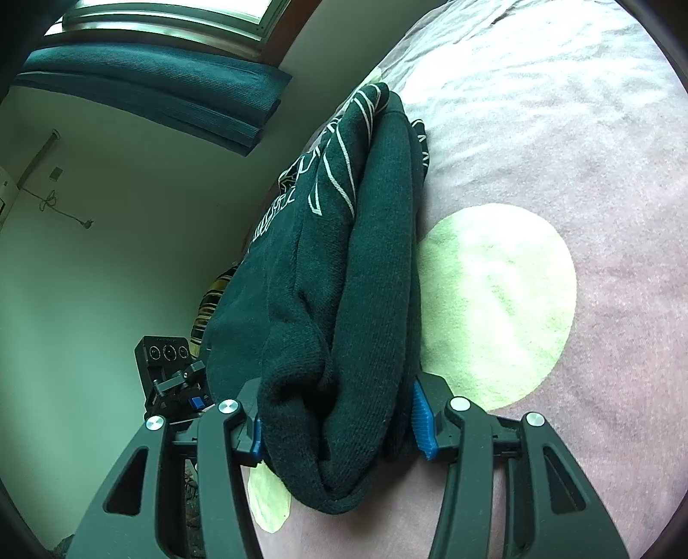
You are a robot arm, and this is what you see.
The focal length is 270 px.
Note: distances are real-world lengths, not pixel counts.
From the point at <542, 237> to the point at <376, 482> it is 13.9 centimeters.
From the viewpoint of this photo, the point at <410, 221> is 11.7 centimeters away.
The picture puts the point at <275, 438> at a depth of 7.4 centimeters.
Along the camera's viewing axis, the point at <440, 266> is 13.1 centimeters out.
